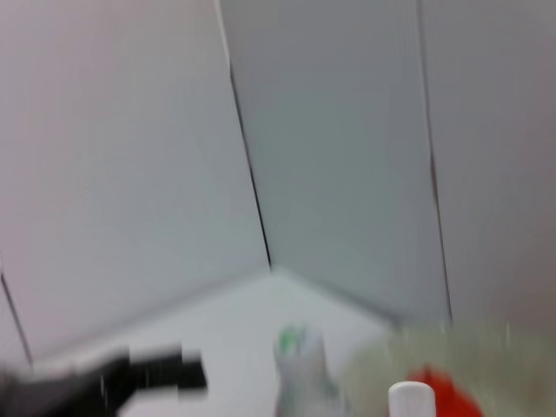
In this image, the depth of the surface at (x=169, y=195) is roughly 85 cm.
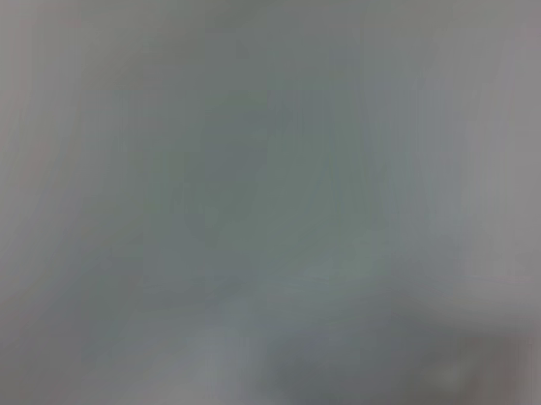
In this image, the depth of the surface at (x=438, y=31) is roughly 21 cm.
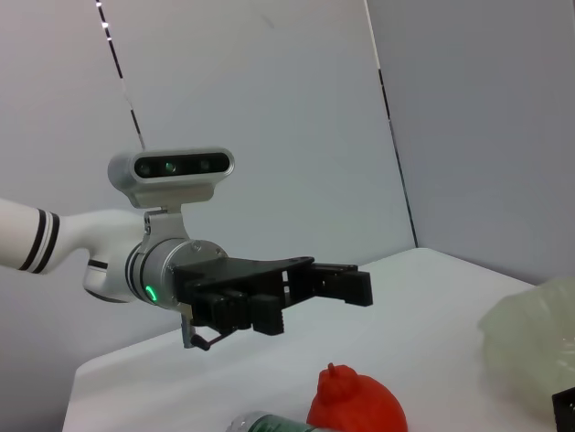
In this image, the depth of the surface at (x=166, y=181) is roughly 41 cm.
